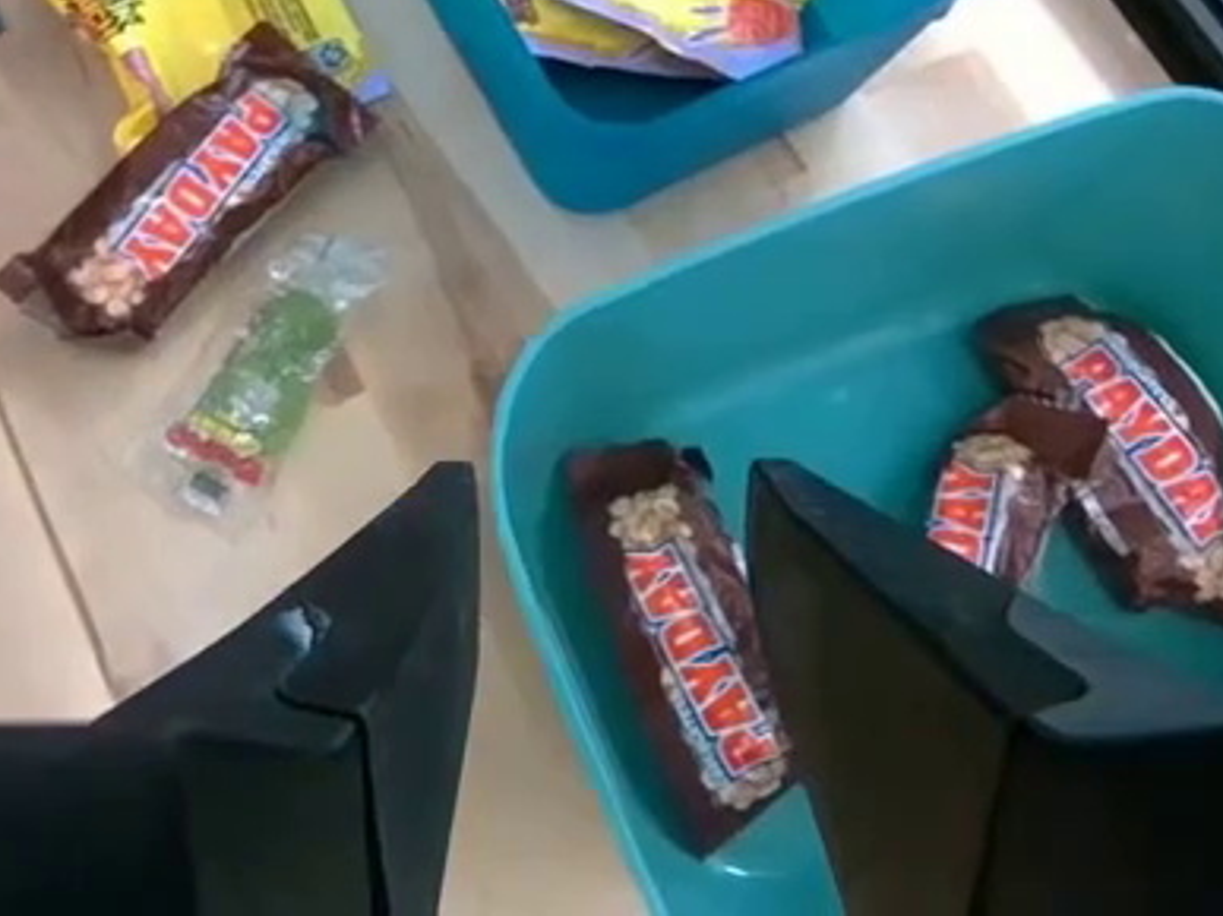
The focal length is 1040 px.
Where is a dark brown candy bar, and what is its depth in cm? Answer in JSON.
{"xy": [662, 563], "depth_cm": 24.4}
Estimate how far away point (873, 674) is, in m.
0.079
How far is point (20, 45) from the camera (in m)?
0.297
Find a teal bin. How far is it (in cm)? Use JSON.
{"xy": [775, 349], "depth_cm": 27.3}
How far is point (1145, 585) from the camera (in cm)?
25.6
